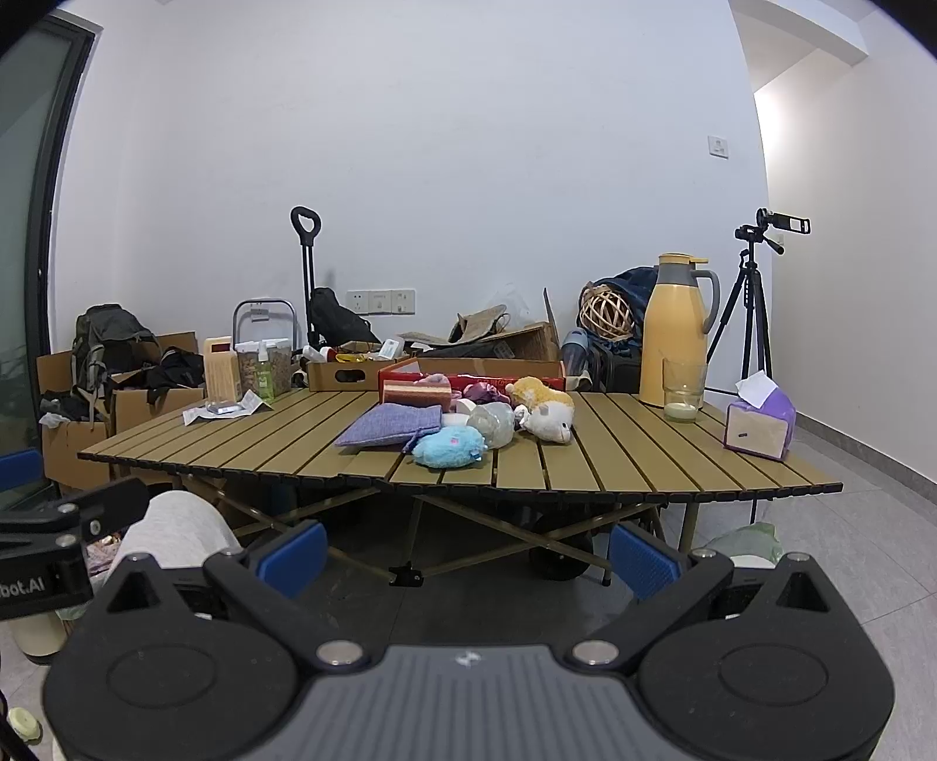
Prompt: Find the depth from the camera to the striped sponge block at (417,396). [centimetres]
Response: Roughly 62.2 centimetres from the viewpoint.

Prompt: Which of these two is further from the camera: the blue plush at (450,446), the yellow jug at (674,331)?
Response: The yellow jug is further.

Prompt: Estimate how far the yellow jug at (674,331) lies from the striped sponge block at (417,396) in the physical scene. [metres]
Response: I'd say 0.513 metres.

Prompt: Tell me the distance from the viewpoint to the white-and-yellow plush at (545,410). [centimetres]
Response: I'd say 59.6 centimetres.

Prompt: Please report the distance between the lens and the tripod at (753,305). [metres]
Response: It's about 1.144 metres away.

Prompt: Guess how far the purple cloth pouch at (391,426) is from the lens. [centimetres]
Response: 56.2 centimetres, roughly.

